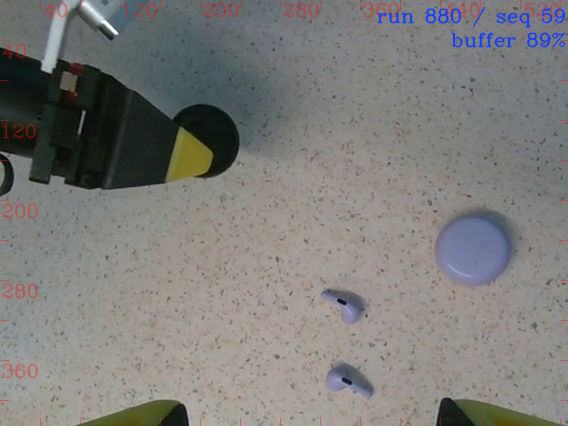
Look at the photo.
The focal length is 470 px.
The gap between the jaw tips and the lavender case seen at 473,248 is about two hundred fifty-one millimetres.
